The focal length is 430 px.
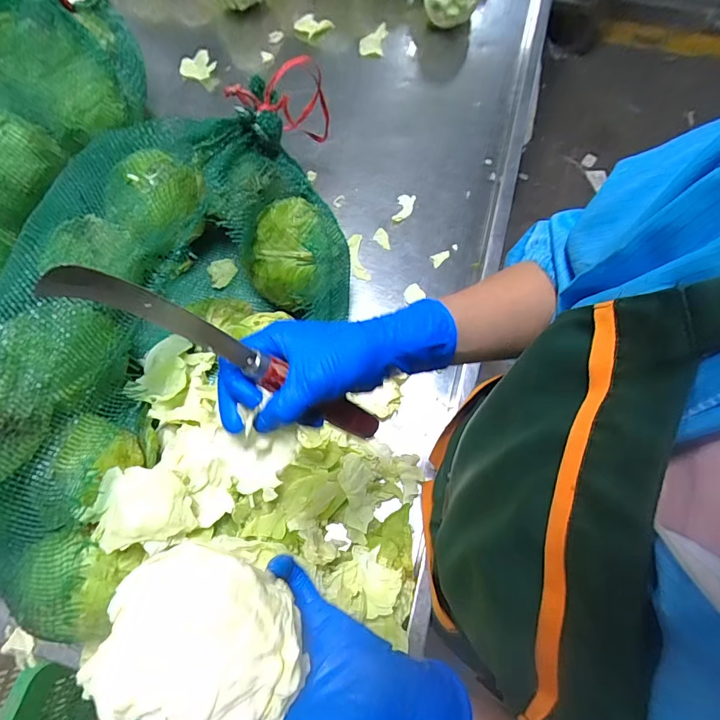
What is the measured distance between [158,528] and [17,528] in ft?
0.41

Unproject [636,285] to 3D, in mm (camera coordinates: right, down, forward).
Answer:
(144, -36, 240)

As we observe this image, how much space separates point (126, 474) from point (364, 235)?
0.48m

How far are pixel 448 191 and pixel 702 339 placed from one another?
23.64 inches

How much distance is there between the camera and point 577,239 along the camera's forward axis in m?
0.33

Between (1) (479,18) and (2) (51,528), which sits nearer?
(2) (51,528)

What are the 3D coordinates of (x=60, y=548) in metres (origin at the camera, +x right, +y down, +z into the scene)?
(-0.288, 0.183, 0.377)

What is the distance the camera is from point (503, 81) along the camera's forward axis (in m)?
0.86

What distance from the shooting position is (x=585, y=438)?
0.748 feet

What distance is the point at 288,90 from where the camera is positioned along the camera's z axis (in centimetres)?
84.6

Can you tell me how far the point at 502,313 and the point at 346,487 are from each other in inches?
11.30

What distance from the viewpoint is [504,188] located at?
28.33 inches

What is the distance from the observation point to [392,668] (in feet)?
0.75

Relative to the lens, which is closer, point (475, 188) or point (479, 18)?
point (475, 188)

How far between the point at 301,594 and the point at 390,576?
24.0 centimetres

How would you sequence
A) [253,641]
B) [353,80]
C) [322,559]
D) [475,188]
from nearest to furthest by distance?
[253,641], [322,559], [475,188], [353,80]

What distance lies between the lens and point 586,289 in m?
0.30

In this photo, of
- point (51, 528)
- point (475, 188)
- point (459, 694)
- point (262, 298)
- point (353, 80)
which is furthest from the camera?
point (353, 80)

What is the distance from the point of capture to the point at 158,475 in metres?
0.45

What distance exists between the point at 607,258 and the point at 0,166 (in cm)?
61.6

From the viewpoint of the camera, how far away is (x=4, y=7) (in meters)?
0.64

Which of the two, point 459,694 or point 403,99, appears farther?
point 403,99

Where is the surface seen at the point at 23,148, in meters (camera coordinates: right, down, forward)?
(-0.390, -0.239, 0.503)
